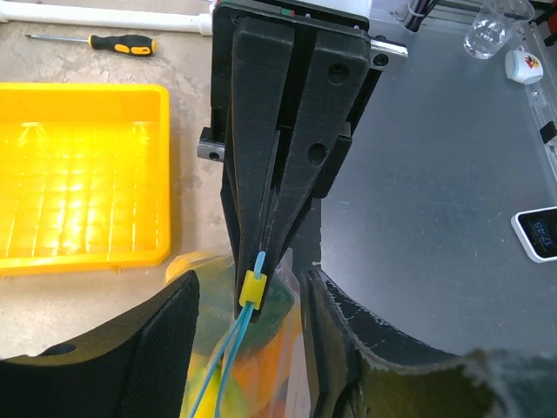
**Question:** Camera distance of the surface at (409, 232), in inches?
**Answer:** It's 20.4 in away.

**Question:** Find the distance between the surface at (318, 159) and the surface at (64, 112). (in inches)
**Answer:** Roughly 18.5 in.

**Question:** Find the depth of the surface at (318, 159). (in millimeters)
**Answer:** The camera is 158 mm from the surface at (318, 159).

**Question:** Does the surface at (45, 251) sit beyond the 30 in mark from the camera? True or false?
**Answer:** false

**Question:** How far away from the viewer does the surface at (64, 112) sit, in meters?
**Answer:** Estimated at 0.498 m.

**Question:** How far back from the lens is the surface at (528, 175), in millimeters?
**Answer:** I'd estimate 602 mm.

